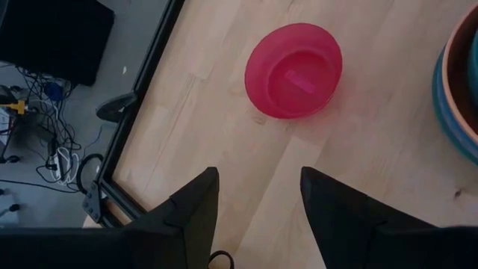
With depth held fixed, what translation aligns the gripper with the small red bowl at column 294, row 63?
6.3 cm right, 3.7 cm up
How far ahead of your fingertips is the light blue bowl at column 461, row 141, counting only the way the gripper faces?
6.7 cm
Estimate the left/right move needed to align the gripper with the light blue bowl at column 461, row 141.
15.2 cm right
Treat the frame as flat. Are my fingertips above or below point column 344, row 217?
above
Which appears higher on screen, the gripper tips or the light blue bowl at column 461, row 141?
the light blue bowl at column 461, row 141
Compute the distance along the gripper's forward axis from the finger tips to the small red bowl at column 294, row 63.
24.7 cm
